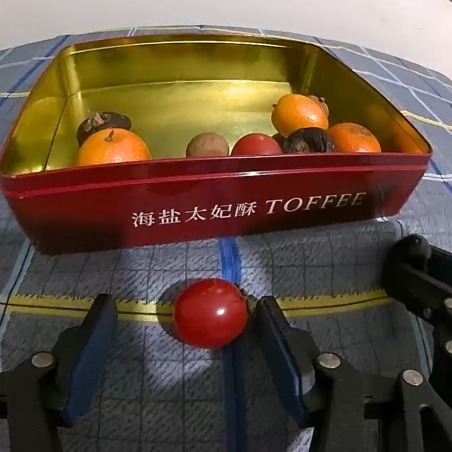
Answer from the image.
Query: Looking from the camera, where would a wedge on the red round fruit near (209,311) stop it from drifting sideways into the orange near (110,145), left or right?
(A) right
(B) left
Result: B
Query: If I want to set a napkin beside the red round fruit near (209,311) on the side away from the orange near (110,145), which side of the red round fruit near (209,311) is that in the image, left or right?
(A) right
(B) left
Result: A
